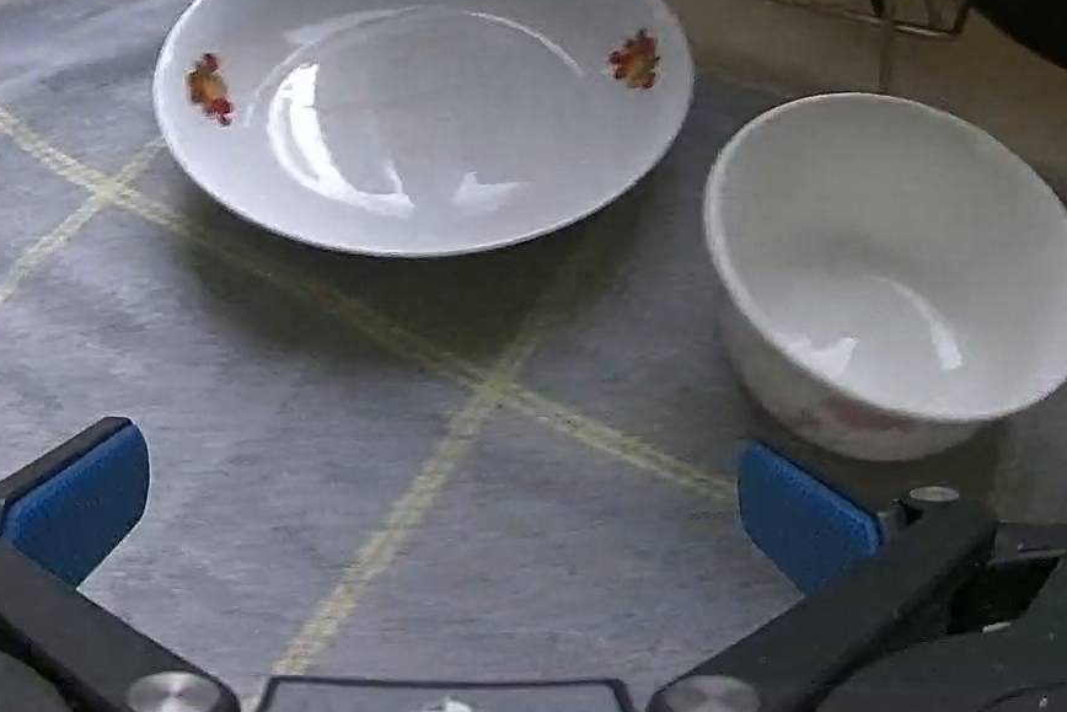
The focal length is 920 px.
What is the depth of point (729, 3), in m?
0.374
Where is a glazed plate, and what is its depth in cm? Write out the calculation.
Location: (391, 84)
Edges: (155, 84), (692, 84)
Apparent size = 692 - 155 = 537 px
Actual size ≈ 18.1 cm
Distance = focal length * actual size / apparent size = 920 * 18.1 / 537 = 31.0 cm
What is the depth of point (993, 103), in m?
0.330
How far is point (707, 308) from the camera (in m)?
0.270
